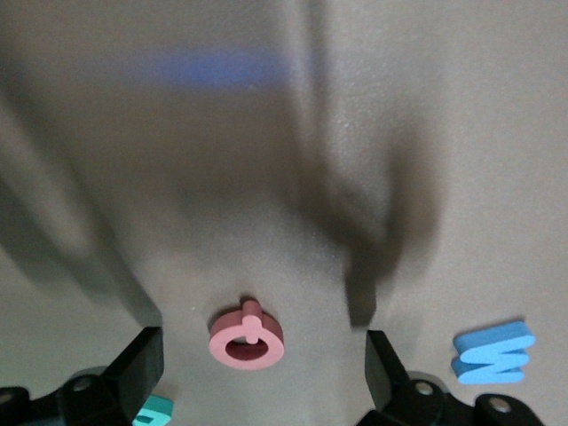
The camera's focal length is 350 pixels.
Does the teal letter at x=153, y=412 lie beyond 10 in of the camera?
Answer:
no
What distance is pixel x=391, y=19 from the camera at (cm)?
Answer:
Maybe 8.5 cm.
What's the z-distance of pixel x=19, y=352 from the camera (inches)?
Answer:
6.3 in, roughly.
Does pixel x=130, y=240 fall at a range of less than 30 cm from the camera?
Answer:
yes
